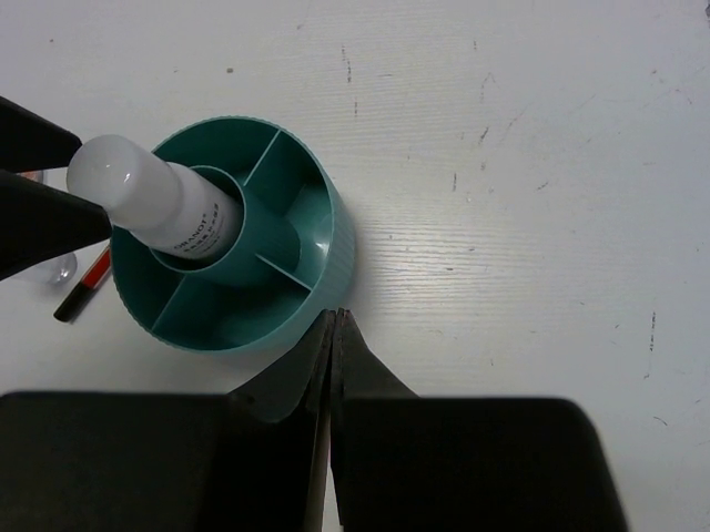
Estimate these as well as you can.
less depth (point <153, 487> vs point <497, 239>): Point <153, 487>
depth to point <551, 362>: 0.302 m
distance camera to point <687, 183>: 0.306 m
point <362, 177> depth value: 0.352 m
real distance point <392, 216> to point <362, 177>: 0.041 m
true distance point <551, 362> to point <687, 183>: 0.161 m
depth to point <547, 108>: 0.333 m
